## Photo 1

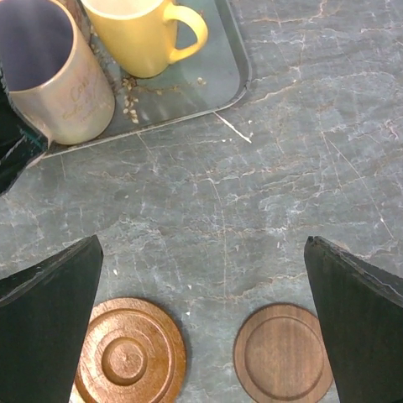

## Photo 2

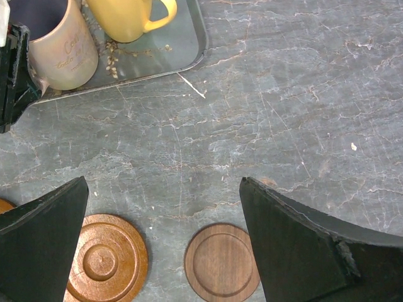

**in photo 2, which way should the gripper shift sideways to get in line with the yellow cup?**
left

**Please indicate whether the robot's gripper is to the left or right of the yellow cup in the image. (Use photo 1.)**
right

